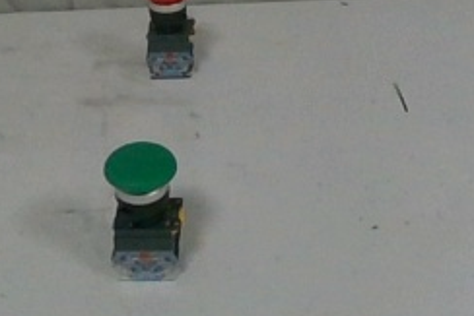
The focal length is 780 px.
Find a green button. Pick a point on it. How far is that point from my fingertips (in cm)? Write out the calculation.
Where the fingertips would meet: pixel (256, 225), depth ≈ 10.0 cm
Green button: pixel (140, 167), depth ≈ 40.3 cm
Forward = object depth - fingertip depth = 40.3 - 10.0 = 30.3 cm
Right of the fingertips ≈ -3.6 cm
Down from the fingertips ≈ 3.8 cm
Total distance = √(forward² + right² + down²) = √(30.3² + (-3.6)² + 3.8²) = 30.7 cm
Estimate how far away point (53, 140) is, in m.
0.551
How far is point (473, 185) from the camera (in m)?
0.500
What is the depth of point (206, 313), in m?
0.416
